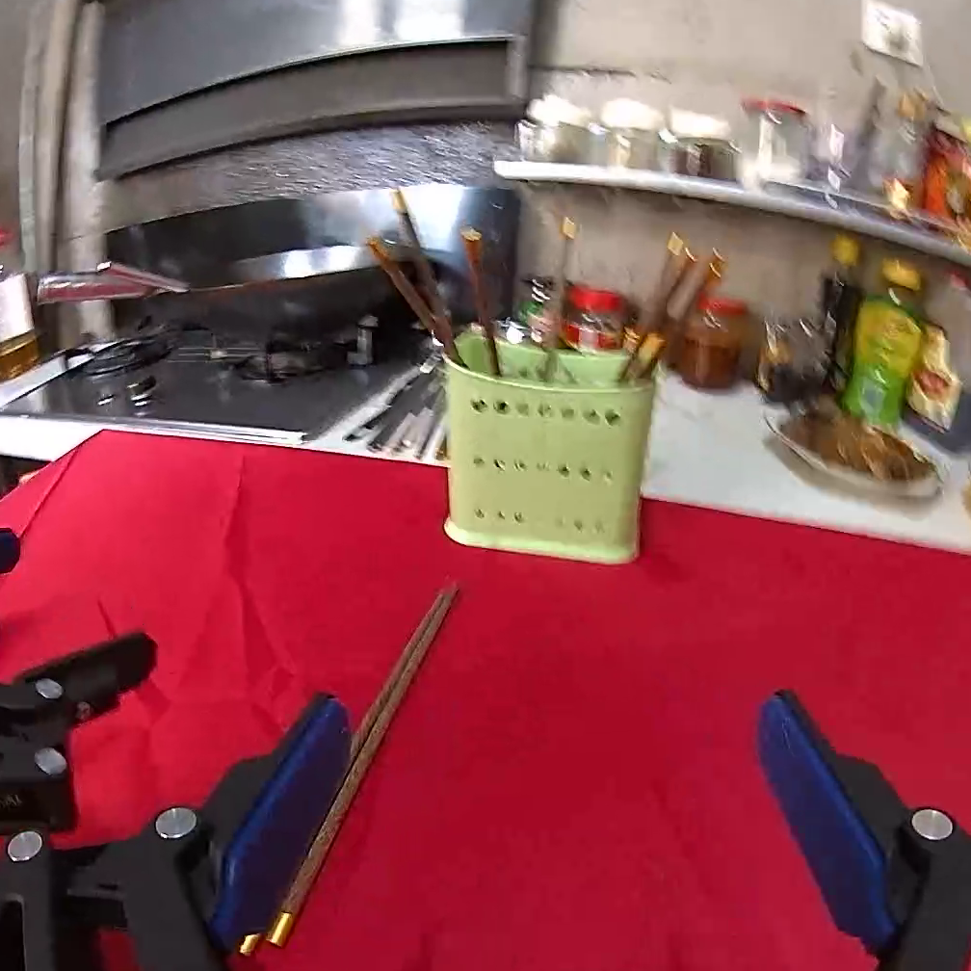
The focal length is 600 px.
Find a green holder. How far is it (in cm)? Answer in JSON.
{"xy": [545, 461], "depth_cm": 39.3}
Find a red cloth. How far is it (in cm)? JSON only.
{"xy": [567, 918], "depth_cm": 21.1}
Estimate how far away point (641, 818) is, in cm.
25.5
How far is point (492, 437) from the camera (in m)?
0.388
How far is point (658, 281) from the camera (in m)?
0.808
